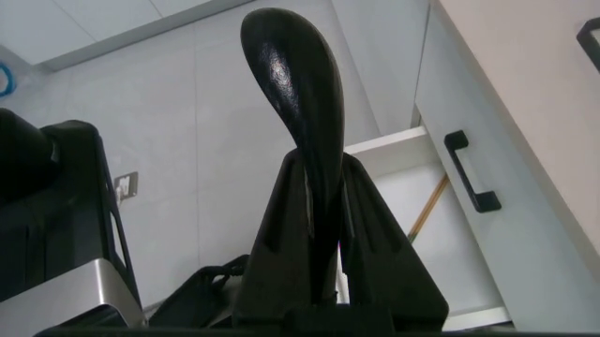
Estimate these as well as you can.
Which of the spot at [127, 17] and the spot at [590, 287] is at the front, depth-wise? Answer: spot at [590, 287]
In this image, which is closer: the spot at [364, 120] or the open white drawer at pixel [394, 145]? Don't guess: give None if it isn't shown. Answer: open white drawer at pixel [394, 145]
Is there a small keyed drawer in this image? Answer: no
